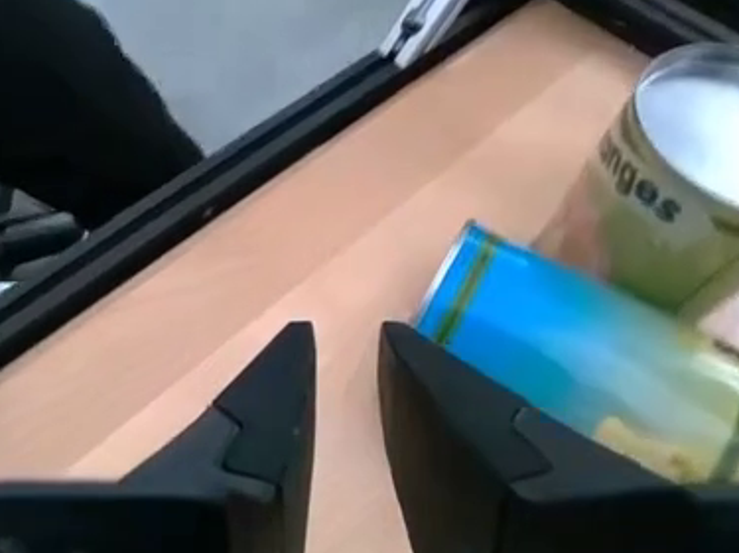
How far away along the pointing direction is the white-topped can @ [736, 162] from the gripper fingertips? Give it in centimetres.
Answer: 7.8 centimetres
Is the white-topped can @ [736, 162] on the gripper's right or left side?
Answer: right
